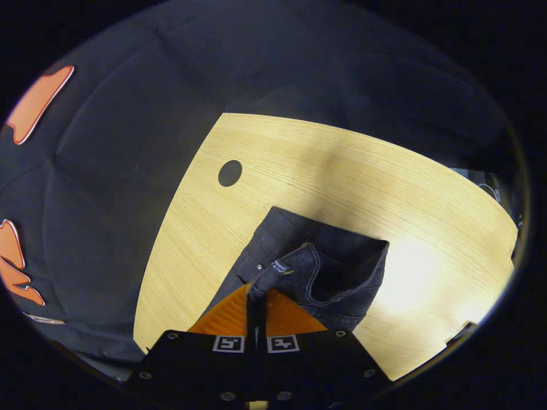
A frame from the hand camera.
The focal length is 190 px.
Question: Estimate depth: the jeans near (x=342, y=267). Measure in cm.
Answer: 17.9 cm.

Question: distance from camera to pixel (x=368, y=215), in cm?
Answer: 19.1 cm.

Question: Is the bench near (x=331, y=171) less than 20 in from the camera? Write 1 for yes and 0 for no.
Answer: 1

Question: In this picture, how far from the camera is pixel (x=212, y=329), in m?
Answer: 0.069 m.

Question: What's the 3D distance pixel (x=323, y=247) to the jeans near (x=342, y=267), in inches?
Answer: 1.4 in.

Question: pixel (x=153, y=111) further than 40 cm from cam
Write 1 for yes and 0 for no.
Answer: 0

